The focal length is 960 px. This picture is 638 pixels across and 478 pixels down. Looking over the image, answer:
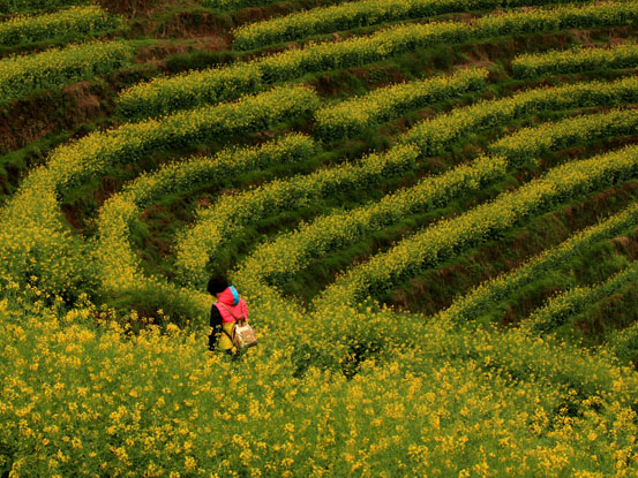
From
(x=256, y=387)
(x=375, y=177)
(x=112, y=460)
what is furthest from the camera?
(x=375, y=177)

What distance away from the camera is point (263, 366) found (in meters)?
17.0

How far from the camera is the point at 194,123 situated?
36772mm

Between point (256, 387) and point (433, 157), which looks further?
point (433, 157)

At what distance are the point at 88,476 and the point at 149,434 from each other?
1.13 metres

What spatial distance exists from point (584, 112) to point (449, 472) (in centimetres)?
3683

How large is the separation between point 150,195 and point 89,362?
1880 centimetres

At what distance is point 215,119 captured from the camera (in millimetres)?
37354

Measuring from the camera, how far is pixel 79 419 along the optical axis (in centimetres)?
1396

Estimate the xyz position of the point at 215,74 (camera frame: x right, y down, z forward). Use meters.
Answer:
(-4.37, -6.94, 40.10)

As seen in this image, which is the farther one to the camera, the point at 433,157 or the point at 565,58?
the point at 565,58

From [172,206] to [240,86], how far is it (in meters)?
8.77

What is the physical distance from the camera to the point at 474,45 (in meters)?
49.8

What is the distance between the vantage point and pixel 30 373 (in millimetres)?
14742

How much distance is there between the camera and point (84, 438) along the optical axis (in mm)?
13753

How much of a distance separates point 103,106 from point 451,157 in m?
15.2

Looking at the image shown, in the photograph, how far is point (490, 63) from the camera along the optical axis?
49.4 m

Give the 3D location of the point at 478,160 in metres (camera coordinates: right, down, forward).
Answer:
(6.99, -3.45, 42.19)

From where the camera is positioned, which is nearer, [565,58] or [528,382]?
[528,382]

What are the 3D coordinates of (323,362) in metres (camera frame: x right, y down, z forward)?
(0.11, 2.94, 22.77)

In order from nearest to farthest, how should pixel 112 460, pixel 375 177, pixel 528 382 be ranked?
pixel 112 460, pixel 528 382, pixel 375 177

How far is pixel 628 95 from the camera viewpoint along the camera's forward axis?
49.7 metres

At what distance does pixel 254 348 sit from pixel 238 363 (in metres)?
0.67
